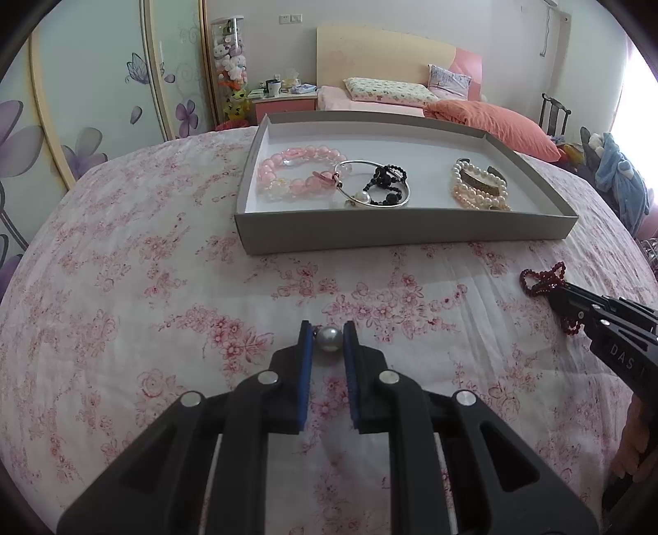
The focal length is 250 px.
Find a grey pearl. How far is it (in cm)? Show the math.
Location: (329, 339)
Endpoints: (328, 325), (328, 352)
Size in pixels = 352 - 325 = 27 px
Real size ≈ 1.3 cm
Distance from the camera = focal length × real size / size in pixels = 250 × 1.3 / 27 = 12.0 cm
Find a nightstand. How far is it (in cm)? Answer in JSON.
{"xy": [284, 103], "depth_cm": 150.7}
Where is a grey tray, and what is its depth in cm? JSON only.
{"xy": [403, 230], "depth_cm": 15.5}
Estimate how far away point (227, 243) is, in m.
0.169
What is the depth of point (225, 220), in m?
0.185
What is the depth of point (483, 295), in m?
0.145
